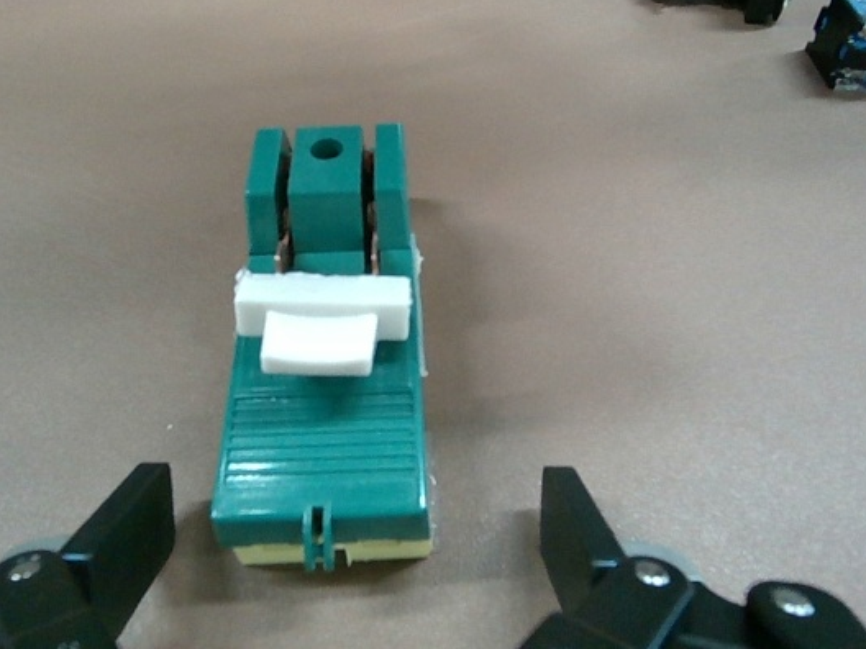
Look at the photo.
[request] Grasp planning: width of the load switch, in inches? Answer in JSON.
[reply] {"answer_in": 1.7}
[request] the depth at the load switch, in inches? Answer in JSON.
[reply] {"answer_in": 5.3}
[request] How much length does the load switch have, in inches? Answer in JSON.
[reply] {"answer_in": 4.3}
